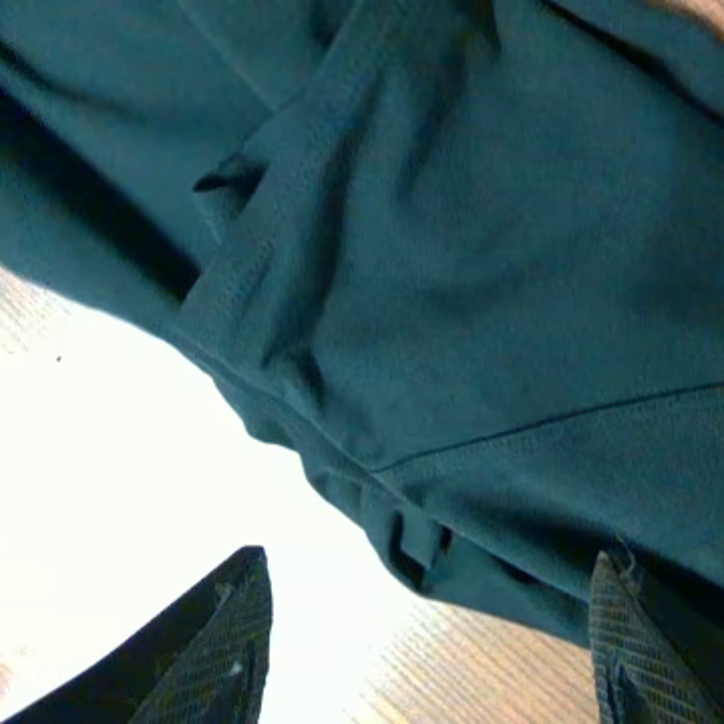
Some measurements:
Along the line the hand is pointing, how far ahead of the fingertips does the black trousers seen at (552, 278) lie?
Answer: 114 millimetres.
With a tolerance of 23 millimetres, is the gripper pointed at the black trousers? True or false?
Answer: False.
